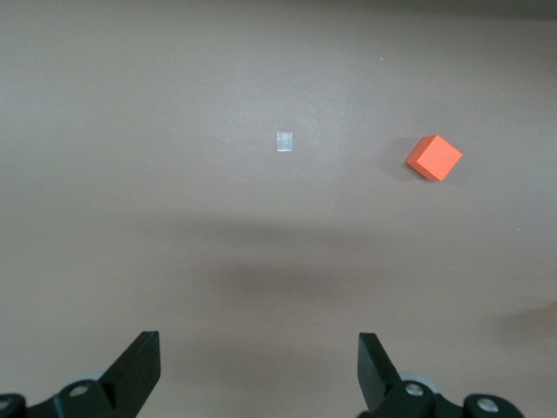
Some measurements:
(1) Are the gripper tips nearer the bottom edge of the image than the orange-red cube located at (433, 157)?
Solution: Yes.
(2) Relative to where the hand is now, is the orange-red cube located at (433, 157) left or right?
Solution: Right, no doubt.
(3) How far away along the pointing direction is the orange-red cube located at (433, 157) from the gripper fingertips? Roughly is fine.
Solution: 34 cm from the fingertips.
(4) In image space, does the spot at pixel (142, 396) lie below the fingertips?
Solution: Yes.
